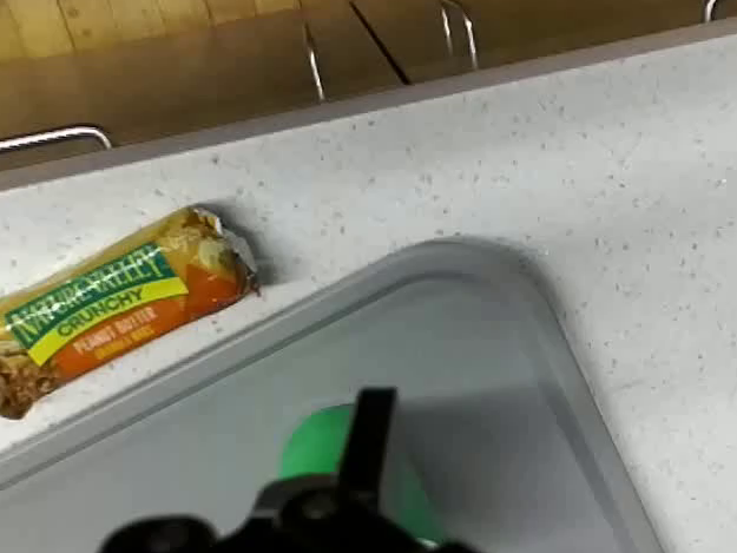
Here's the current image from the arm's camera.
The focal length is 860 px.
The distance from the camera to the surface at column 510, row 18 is 78 cm.
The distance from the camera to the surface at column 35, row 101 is 84 cm.
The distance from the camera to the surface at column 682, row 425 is 43 cm.
